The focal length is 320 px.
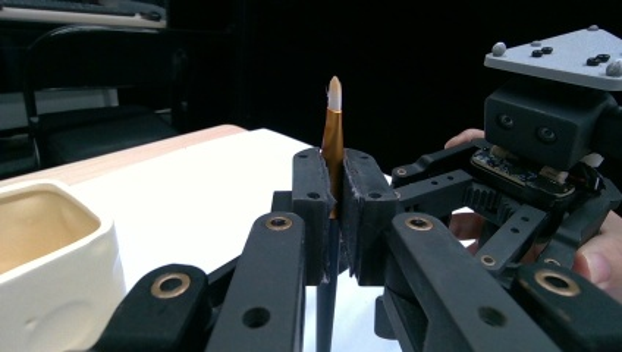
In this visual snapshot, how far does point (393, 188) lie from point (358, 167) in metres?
0.104

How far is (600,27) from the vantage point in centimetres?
82.2

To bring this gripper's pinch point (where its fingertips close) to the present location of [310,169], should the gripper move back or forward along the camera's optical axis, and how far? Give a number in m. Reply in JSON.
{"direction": "back", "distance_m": 0.030}

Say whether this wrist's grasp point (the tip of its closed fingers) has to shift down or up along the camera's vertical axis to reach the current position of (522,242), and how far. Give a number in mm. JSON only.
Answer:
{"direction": "down", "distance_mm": 20}

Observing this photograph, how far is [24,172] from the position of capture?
1.479m

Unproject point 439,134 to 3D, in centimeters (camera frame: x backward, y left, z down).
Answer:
(-110.4, -44.6, -14.6)

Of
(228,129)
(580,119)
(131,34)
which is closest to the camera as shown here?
(580,119)

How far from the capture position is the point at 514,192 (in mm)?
155

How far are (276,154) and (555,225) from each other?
44.5cm

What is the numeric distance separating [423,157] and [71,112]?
1310mm

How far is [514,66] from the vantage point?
0.136 metres

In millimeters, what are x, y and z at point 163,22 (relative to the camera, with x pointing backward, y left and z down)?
(-1287, 600, -626)

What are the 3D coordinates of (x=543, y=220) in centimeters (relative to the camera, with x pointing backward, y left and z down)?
(-14.1, -10.3, 2.0)

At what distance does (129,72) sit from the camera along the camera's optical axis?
909 mm

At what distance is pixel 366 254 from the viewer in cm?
7.4

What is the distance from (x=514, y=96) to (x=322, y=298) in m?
0.123

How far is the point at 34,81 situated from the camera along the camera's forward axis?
769 mm

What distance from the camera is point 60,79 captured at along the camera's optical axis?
802 millimetres

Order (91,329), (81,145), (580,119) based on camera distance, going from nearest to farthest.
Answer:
(580,119)
(91,329)
(81,145)

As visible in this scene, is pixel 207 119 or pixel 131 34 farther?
pixel 207 119

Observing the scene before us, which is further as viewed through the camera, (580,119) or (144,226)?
(144,226)

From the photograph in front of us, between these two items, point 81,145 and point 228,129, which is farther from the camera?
point 81,145

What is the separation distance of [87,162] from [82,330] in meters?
0.383

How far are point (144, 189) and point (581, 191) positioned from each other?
1.380ft

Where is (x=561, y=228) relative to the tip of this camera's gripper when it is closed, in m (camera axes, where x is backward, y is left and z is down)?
(-0.018, -0.094, 0.014)

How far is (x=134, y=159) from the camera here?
0.500 m

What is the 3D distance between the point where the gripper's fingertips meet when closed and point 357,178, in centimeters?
3.5
